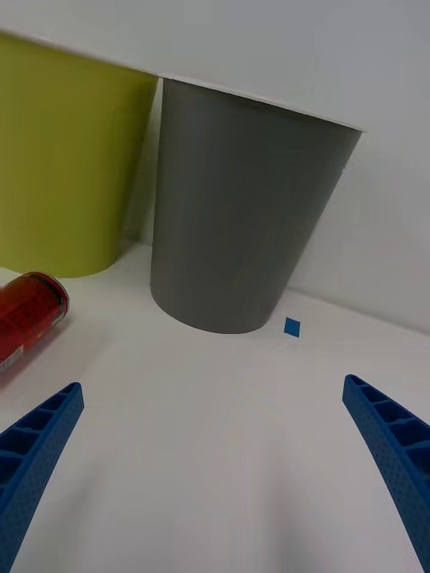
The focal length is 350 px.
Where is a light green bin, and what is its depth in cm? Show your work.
Position in the image: (63, 162)
Endpoints: (79, 55), (79, 277)
Apparent span = 277 − 55 = 222 px
Actual span ≈ 22.6 cm
Distance from the camera = focal length × actual span / apparent span = 350 × 22.6 / 222 = 35.6 cm
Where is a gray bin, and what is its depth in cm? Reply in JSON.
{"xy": [243, 216], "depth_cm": 31.2}
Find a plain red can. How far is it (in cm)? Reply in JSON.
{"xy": [27, 315], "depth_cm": 27.1}
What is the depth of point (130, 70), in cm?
32.0
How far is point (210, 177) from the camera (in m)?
0.299
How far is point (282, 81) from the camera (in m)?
0.408
